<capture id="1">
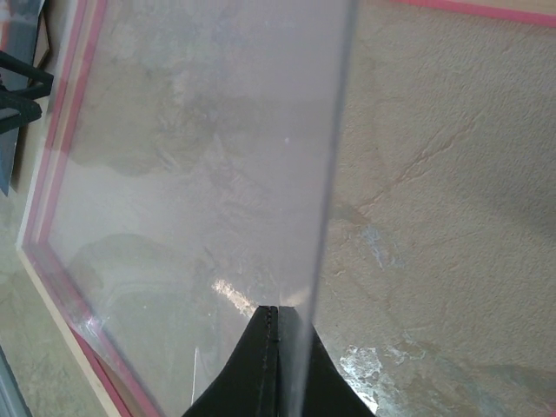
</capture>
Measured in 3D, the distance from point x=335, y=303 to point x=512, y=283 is 7.4 centimeters.
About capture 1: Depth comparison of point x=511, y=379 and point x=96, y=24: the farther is point x=96, y=24.
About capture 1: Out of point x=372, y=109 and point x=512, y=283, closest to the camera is point x=512, y=283.
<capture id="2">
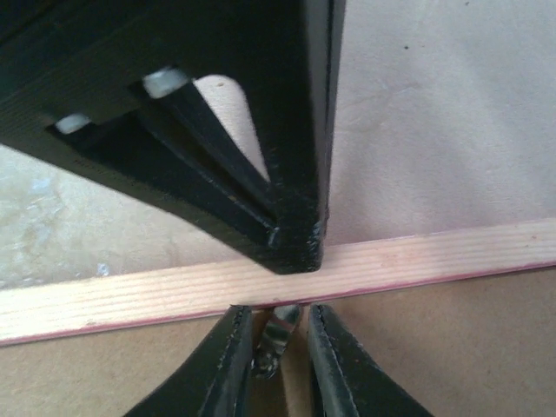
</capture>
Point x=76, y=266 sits 11.6 centimeters from the camera.
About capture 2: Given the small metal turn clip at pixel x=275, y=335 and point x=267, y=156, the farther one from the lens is the small metal turn clip at pixel x=275, y=335.
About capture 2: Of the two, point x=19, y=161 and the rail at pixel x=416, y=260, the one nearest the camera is the rail at pixel x=416, y=260.
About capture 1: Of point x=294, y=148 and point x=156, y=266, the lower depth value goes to point x=294, y=148.
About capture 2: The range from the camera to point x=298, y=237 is 7.9 centimeters.
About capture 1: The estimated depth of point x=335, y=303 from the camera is 16.5 centimeters.
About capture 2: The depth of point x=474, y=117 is 14.5 centimeters.
